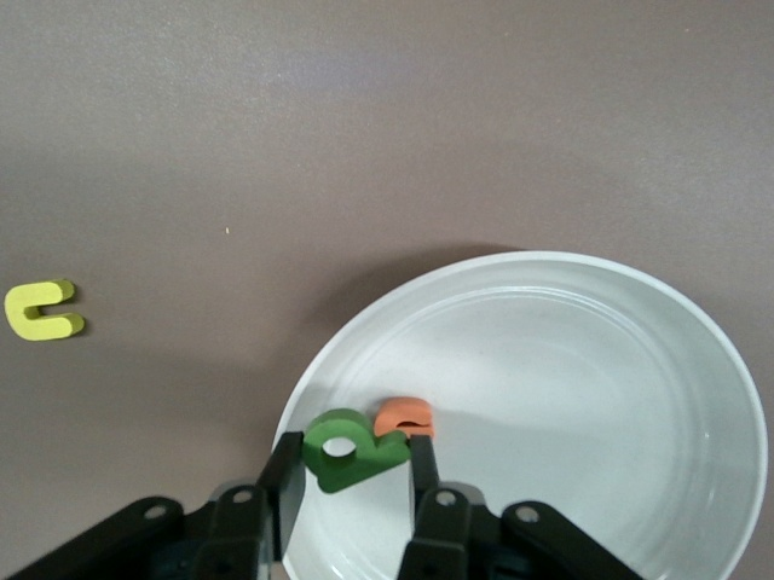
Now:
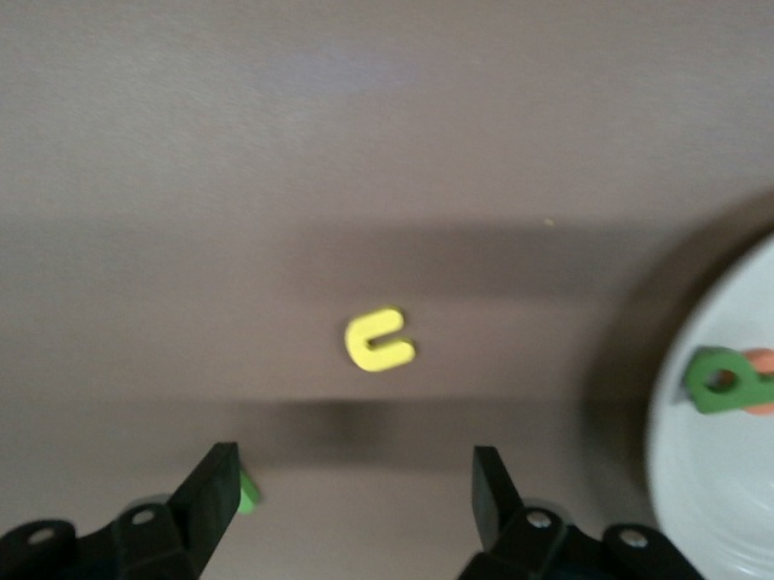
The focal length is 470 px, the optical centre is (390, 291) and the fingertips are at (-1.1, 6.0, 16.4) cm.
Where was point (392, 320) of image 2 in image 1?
[52, 293]
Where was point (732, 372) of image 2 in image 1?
[349, 439]
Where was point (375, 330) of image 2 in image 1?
[36, 300]
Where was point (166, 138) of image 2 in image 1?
out of view
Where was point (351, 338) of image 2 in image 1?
[10, 304]
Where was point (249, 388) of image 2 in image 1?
out of view
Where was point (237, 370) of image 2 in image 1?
out of view
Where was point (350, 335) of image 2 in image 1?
[10, 301]
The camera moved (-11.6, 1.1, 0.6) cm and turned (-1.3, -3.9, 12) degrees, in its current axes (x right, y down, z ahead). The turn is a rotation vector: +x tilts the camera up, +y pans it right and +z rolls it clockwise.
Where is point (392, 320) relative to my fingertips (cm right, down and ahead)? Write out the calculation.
Same point in image 1: (52, 293)
Lens distortion: small
Without the rotation = (52, 293) rotated by (1.3, 3.9, -12) degrees = (105, 346)
Shift in x = 105 - 392 = -287 px
Pixels from centre = 105 - 390 = -285 px
Depth = (focal length * move right - pixels from centre * move ahead) / shift = (470 * (-11.6) - (-285) * 0.6) / (-287) = (-5452 - (-171)) / (-287) = -5281 / (-287) = 18.4 cm
Right of the camera = (x - centre x) * depth / focal length = (392 - 390) * 18.4 / 470 = 0.1 cm
Down from the camera = (y - centre y) * depth / focal length = (320 - 291) * 18.4 / 470 = 1.1 cm
Offset = (right, down, depth) - fingertips = (0.1, 1.1, 18.4) - (-1.1, 6.0, 16.4) = (1.2, -4.9, 2.0) cm
Would closing now pinch that exact spot? no
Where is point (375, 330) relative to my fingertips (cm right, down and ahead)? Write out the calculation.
Same point in image 1: (36, 300)
Lens distortion: small
Without the rotation = (36, 300) rotated by (1.3, 3.9, -12) degrees = (92, 356)
Shift in x = 92 - 375 = -283 px
Pixels from centre = 92 - 390 = -298 px
Depth = (focal length * move right - pixels from centre * move ahead) / shift = (470 * (-11.6) - (-298) * 0.6) / (-283) = (-5452 - (-178.8)) / (-283) = -5273.2 / (-283) = 18.6 cm
Right of the camera = (x - centre x) * depth / focal length = (375 - 390) * 18.6 / 470 = -0.6 cm
Down from the camera = (y - centre y) * depth / focal length = (330 - 291) * 18.6 / 470 = 1.5 cm
Offset = (right, down, depth) - fingertips = (-0.6, 1.5, 18.6) - (-1.1, 6.0, 16.4) = (0.5, -4.5, 2.2) cm
Would closing now pinch that exact spot? no
